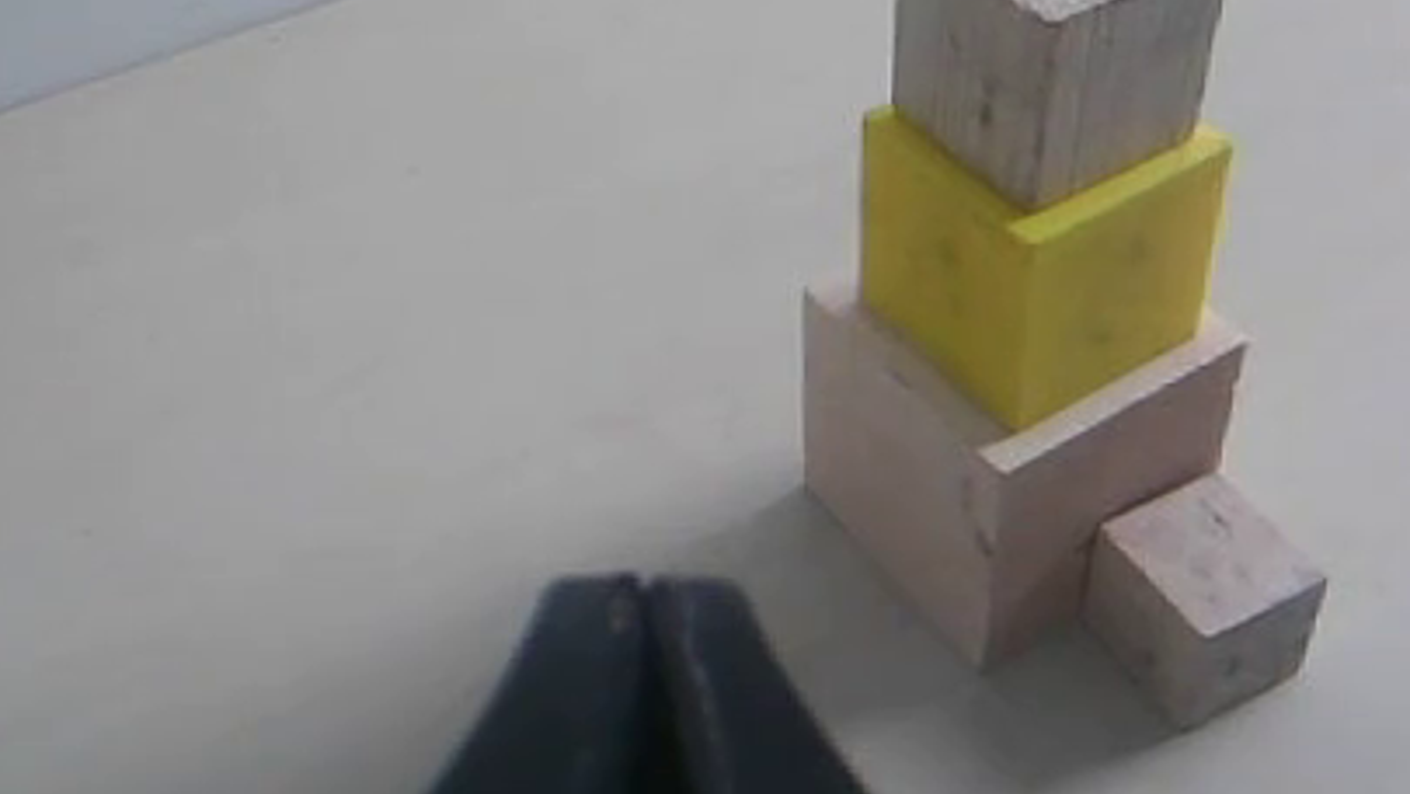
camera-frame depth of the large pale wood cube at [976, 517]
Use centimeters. 38.4 centimeters.
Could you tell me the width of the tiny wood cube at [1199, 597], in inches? 1.8 inches.
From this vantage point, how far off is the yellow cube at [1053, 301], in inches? 13.9 inches.
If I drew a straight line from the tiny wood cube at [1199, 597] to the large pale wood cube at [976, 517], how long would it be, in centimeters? 5.4 centimeters.
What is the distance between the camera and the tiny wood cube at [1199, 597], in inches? 15.3 inches.
